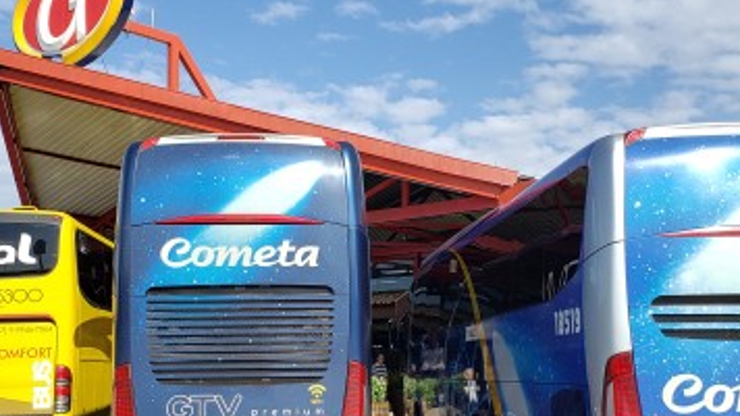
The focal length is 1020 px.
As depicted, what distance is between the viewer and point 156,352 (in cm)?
850

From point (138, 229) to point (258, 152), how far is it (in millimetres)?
1268

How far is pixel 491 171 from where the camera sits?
629 inches

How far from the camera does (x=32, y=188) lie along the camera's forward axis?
81.5 feet

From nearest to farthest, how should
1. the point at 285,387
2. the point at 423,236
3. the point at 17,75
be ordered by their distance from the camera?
the point at 285,387, the point at 17,75, the point at 423,236

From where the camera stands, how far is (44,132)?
20.5 meters

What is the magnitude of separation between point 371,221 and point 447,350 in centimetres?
772

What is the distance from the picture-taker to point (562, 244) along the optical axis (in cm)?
778

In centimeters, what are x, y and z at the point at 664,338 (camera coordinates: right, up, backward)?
(193, -85, -670)

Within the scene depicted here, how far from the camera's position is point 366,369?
873 centimetres

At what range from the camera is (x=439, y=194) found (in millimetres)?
23764

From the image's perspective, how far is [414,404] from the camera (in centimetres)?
1612

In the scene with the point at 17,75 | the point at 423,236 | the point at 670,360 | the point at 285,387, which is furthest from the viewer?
the point at 423,236

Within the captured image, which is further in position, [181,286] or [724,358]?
[181,286]

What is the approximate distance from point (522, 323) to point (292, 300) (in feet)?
6.57

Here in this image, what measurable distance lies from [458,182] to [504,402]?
712 cm

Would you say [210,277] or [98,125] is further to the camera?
[98,125]

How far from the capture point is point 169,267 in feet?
28.4

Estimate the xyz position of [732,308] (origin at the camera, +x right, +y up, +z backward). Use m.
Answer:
(2.39, -0.67, -6.77)

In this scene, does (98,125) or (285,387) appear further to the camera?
(98,125)

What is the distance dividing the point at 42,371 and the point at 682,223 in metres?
7.51

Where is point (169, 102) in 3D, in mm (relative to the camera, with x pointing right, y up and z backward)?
(-3306, 1723, -16810)

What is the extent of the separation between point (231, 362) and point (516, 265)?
105 inches
